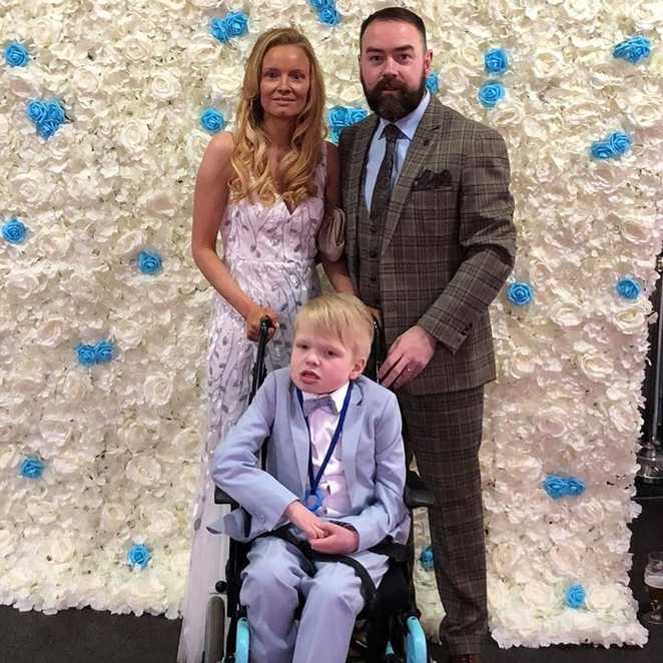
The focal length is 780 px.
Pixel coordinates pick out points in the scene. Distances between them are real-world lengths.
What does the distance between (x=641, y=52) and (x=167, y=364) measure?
7.33 feet

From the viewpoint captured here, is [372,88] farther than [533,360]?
No

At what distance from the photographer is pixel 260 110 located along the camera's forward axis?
8.59 ft

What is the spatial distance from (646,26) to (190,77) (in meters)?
1.76

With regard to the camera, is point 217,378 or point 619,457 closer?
point 217,378

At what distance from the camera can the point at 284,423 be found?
2238mm

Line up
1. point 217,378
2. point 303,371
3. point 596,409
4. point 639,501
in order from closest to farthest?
point 303,371
point 217,378
point 596,409
point 639,501

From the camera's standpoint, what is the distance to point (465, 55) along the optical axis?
299 centimetres

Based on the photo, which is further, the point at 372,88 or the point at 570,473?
the point at 570,473

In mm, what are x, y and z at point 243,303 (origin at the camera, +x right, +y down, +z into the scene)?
(-286, -90, 2529)

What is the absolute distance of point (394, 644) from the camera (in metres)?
2.14

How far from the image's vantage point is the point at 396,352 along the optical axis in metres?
2.50

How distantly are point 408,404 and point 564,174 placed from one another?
1.11m

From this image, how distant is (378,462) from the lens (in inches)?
88.6

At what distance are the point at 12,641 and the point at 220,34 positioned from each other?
252 centimetres

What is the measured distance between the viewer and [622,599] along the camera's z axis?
128 inches

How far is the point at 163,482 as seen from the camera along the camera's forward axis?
11.1 ft

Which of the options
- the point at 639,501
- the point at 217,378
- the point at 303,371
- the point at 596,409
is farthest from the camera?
the point at 639,501

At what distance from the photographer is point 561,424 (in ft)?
10.5

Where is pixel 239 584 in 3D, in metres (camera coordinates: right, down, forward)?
(-0.25, 0.70, 2.14)

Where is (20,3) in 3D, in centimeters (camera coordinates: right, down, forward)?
(-124, -130, 308)

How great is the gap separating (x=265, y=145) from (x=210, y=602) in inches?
57.8

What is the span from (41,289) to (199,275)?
666 mm
